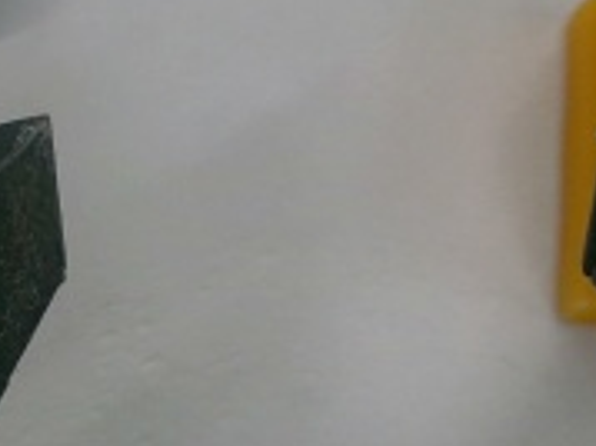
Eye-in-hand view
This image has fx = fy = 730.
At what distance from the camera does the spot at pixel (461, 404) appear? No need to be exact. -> 19 cm
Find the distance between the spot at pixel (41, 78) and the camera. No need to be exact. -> 20 cm
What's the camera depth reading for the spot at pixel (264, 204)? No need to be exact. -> 20 cm
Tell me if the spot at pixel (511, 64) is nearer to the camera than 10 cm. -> No
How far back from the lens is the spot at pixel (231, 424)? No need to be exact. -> 18 cm
